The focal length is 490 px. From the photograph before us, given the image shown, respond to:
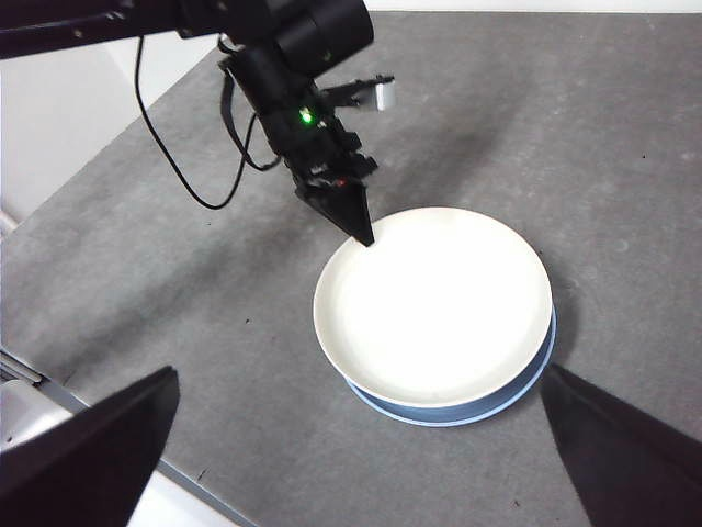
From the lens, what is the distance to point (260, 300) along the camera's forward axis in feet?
1.782

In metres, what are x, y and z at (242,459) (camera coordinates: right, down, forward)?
(-0.103, 0.175, 0.438)

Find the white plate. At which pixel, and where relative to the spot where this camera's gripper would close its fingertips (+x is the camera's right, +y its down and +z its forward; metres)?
(433, 304), offset (0.067, 0.010, 0.334)

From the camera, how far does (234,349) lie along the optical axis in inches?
20.21

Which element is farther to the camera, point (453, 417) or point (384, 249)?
point (384, 249)

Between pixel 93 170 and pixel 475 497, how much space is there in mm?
748

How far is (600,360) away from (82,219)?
70.0 centimetres

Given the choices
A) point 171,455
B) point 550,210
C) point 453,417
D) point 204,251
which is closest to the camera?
point 453,417

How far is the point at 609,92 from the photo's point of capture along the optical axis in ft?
1.991

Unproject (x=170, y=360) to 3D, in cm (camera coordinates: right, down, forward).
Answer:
(-20.1, 10.5, 52.7)

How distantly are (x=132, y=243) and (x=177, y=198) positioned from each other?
3.46 inches

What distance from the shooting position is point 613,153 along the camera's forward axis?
545mm

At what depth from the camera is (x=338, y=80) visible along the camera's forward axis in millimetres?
787

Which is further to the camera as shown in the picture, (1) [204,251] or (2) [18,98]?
(2) [18,98]

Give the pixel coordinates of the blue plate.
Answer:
(527, 384)

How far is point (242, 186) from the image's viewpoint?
68.1 cm

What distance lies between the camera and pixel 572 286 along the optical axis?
459 mm

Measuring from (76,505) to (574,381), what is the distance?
100 mm

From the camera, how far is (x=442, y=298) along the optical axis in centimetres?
45.8
